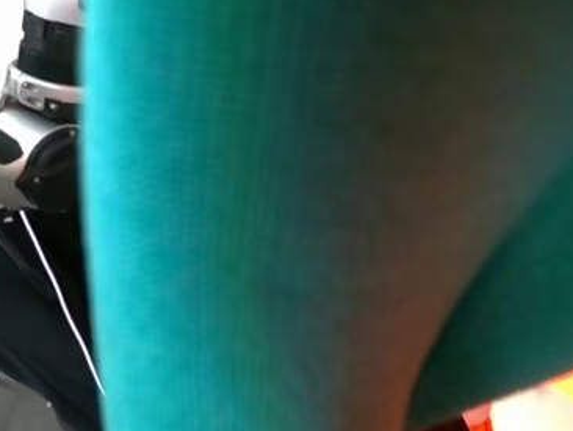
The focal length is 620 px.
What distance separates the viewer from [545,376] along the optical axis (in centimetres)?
6.6

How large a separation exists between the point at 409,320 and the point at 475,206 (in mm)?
12

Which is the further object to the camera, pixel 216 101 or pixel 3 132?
pixel 3 132

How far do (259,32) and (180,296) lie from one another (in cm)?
2.2

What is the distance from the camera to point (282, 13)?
49 millimetres

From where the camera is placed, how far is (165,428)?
0.053 meters

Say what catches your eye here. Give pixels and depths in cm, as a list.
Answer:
- teal strap (284, 204): 5.1 cm

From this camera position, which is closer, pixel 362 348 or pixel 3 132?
pixel 362 348

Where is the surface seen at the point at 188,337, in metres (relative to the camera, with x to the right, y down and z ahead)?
(-0.008, 0.010, 0.051)

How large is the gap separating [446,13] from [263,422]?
37 millimetres

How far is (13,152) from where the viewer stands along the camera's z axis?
356 mm

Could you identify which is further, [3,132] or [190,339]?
[3,132]

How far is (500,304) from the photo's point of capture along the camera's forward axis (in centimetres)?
6.2

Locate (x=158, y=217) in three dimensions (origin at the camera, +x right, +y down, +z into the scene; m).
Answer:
(-0.010, 0.000, 0.050)

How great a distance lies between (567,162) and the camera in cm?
5.8

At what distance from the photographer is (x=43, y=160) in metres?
0.364

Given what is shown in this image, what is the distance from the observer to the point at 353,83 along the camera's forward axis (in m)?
0.050
